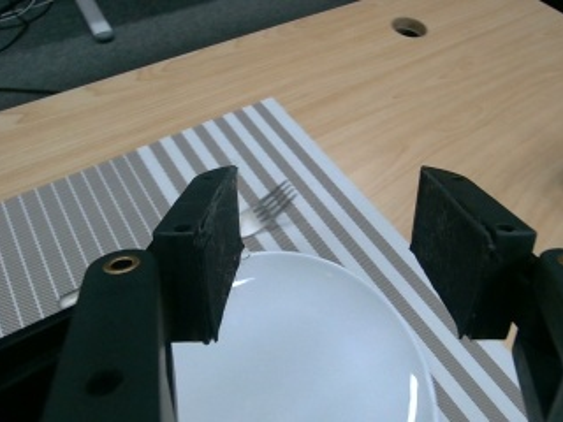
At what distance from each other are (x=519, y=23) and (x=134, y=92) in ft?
1.756

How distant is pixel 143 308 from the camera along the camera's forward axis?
2.49 inches

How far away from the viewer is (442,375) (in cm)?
25.8

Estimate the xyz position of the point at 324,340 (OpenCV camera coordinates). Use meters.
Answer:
(0.031, 0.092, 0.269)

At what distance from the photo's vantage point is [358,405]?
0.247m

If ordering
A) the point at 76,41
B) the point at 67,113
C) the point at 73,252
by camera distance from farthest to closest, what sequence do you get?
the point at 76,41 → the point at 67,113 → the point at 73,252

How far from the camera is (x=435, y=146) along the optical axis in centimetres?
38.4

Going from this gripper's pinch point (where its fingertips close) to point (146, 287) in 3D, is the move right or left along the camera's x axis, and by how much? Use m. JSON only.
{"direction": "left", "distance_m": 0.035}

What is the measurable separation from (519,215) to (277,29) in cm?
36.2

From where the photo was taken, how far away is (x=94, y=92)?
409 millimetres

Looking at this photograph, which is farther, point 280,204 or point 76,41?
point 76,41

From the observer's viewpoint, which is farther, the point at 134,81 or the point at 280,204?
the point at 134,81

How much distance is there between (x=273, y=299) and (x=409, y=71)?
0.331 m

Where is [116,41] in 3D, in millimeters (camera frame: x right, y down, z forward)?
(-669, -694, 1600)

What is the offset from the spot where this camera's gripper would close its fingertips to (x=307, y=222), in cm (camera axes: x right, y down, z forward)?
(1.0, 1.4, 22.0)

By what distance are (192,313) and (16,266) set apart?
28.4cm

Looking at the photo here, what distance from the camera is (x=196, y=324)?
0.081m

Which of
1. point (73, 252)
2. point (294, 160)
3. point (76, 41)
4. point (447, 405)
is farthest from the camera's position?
point (76, 41)

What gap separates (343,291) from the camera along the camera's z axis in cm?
27.8

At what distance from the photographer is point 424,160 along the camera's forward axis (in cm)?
37.2

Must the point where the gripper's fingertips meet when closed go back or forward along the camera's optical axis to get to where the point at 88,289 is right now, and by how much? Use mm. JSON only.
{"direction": "back", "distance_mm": 39}

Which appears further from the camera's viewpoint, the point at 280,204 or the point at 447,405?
the point at 280,204

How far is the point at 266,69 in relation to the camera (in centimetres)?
44.3

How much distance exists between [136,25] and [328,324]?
1763mm

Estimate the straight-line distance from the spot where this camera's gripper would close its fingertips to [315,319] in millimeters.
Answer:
190

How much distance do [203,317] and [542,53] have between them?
601 mm

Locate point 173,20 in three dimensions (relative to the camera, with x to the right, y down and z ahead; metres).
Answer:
(-0.466, -0.827, 1.680)
